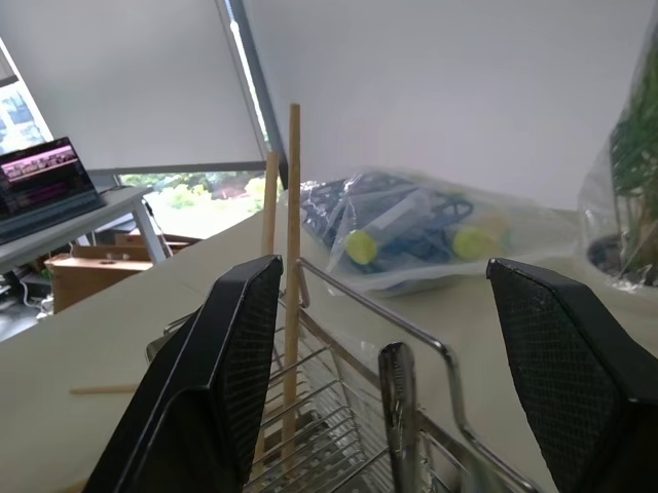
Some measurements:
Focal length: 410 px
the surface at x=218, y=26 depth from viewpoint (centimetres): 100.3
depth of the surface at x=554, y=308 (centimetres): 7.1
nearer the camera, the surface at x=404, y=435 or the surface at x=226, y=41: surface at x=404, y=435
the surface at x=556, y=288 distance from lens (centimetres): 7.4
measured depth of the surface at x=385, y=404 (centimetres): 14.0
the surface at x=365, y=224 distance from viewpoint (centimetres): 45.3
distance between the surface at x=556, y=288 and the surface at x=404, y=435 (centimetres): 9.0
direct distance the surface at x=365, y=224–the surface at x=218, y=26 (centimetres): 82.1
